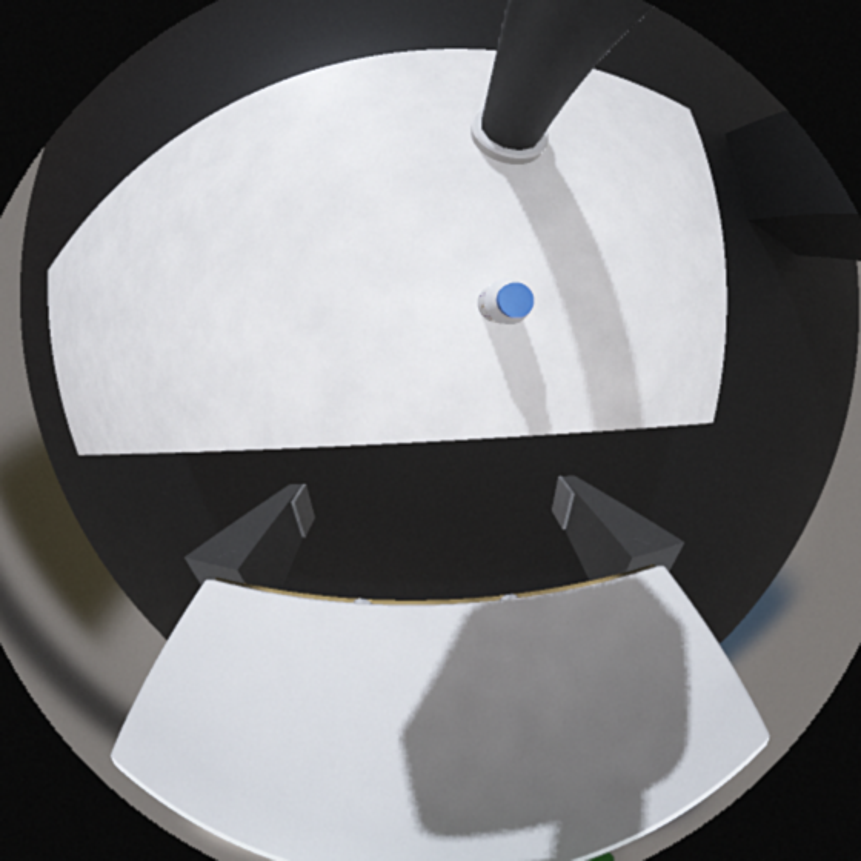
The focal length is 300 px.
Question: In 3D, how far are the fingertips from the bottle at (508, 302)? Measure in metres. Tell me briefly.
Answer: Distance from the fingertips to the bottle at (508, 302): 0.175 meters.

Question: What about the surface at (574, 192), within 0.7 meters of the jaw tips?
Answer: yes

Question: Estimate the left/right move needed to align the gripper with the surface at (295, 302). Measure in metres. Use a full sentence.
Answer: The left/right displacement of the surface at (295, 302) relative to the tool tip is 0.157 meters to the left.

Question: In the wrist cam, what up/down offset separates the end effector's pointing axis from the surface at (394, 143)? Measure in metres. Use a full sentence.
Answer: Aligning the fingers with the surface at (394, 143), as seen in the wrist camera, takes a vertical move of 0.296 meters up.

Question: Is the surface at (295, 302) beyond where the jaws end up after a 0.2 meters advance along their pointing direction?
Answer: yes

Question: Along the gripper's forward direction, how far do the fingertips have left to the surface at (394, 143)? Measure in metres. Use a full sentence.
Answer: The remaining forward travel before the fingers are even with the surface at (394, 143) is 0.229 meters.

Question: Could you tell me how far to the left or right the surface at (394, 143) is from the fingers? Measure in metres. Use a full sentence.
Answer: The sideways correction needed to align the end effector with the surface at (394, 143) is 0.040 meters to the left.

